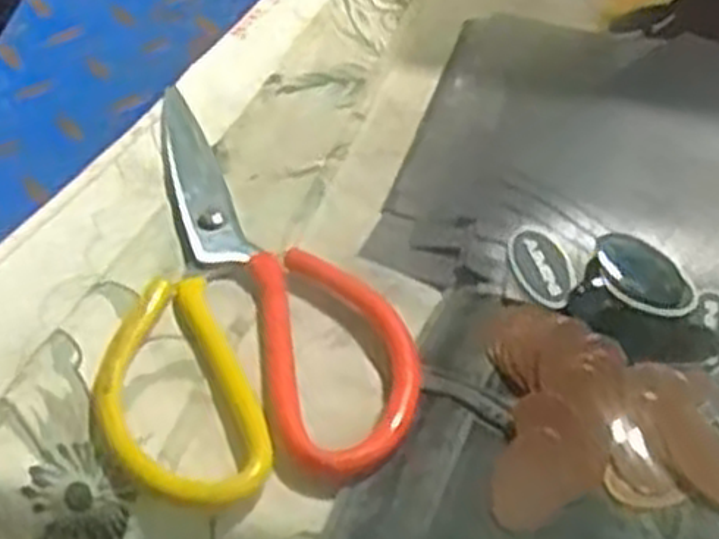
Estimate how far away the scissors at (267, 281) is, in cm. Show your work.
Opposite edges: (176, 87), (176, 504)
Actual size across the view ≈ 17.7 cm
Size in pixels = 504 - 87 = 417 px
Focal length ≈ 1040 px
Depth = focal length · actual size / size in pixels = 1040 · 17.7 / 417 = 44.1 cm
